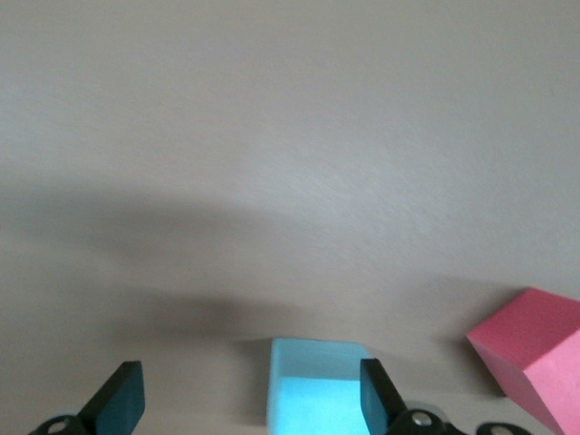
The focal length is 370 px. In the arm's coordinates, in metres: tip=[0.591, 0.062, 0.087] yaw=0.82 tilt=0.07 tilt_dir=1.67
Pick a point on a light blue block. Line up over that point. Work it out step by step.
Light blue block: at (316, 419)
Going straight down, the gripper lands at: (253, 309)
Error right in the image ~ 0.034 m
Error up in the image ~ -0.046 m
Image right, in the arm's axes = (cos(yaw), sin(yaw)) = (cos(0.82), sin(0.82)) = (0.682, 0.731)
Image up, in the arm's axes = (-sin(yaw), cos(yaw)) = (-0.731, 0.682)
Move = error right * image right + error up * image up = 0.034 * (0.682, 0.731) + (-0.046) * (-0.731, 0.682) = (0.057, -0.007) m
Target = tip + move = (0.591, 0.062) + (0.057, -0.007) = (0.648, 0.055) m
Length of the move = sqrt(0.057**2 + (-0.007)**2) = 0.057 m
Already lined up (within 0.02 m)? 0.057 >= 0.02, so no
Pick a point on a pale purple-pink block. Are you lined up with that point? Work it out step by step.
Pale purple-pink block: at (528, 343)
Going straight down, the gripper lands at: (253, 309)
Error right in the image ~ 0.166 m
Error up in the image ~ -0.015 m
Image right, in the arm's axes = (cos(yaw), sin(yaw)) = (cos(0.82), sin(0.82)) = (0.682, 0.731)
Image up, in the arm's axes = (-sin(yaw), cos(yaw)) = (-0.731, 0.682)
Move = error right * image right + error up * image up = 0.166 * (0.682, 0.731) + (-0.015) * (-0.731, 0.682) = (0.124, 0.111) m
Target = tip + move = (0.591, 0.062) + (0.124, 0.111) = (0.715, 0.173) m
Length of the move = sqrt(0.124**2 + 0.111**2) = 0.166 m
Lined up (within 0.02 m)? 0.166 >= 0.02, so no
